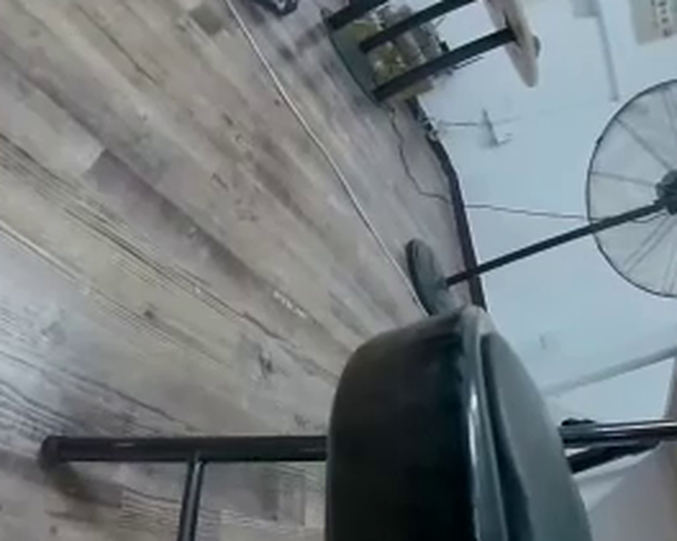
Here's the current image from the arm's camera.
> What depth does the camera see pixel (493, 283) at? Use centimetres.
225.2 cm, roughly.
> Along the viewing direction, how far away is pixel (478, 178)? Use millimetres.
The camera is 3026 mm from pixel (478, 178).
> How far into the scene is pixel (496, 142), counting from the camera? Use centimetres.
That's 303.5 cm.
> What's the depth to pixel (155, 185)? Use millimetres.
Its depth is about 626 mm.
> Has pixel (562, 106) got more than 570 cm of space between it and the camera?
No.
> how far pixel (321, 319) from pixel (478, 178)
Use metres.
That's roughly 2.588 m.
